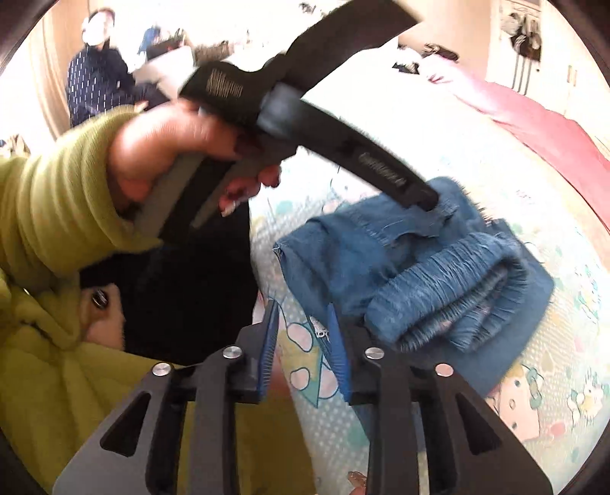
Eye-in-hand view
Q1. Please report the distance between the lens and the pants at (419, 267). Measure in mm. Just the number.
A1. 124

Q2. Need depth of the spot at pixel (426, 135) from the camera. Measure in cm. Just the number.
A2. 35.5

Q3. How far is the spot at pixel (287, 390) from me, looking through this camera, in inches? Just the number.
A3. 6.2

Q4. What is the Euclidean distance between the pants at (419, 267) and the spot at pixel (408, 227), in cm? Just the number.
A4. 3.7

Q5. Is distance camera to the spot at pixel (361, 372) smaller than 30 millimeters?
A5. No.

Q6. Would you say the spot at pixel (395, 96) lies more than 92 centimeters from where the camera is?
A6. No.

